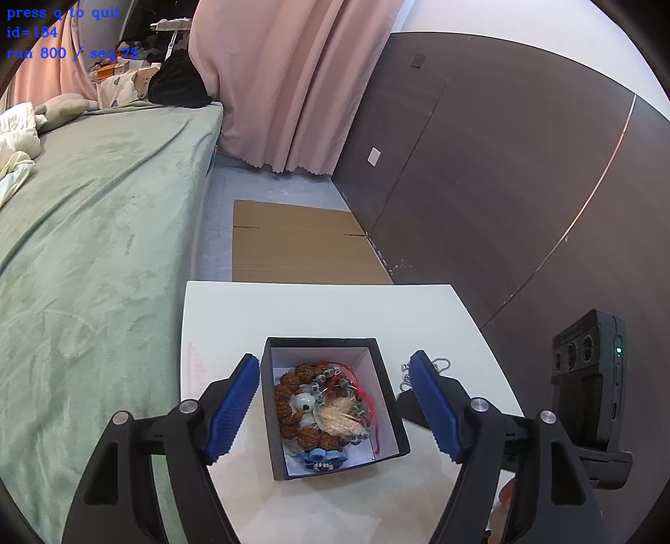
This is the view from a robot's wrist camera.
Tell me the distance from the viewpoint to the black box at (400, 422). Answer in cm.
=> About 19.3 centimetres.
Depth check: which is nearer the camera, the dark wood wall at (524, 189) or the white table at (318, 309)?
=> The white table.
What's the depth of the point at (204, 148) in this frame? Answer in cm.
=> About 59.4 centimetres.
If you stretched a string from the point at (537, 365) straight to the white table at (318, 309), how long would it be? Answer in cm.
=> About 66.1 centimetres.
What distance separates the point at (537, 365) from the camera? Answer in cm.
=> About 53.5 centimetres.
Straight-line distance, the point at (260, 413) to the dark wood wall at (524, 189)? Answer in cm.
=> About 82.8 centimetres.
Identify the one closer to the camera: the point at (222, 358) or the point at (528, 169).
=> The point at (222, 358).
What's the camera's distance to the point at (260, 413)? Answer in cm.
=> About 20.9 centimetres.
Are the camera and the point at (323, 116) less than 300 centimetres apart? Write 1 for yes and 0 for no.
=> 1
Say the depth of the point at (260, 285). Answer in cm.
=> About 31.2 centimetres.
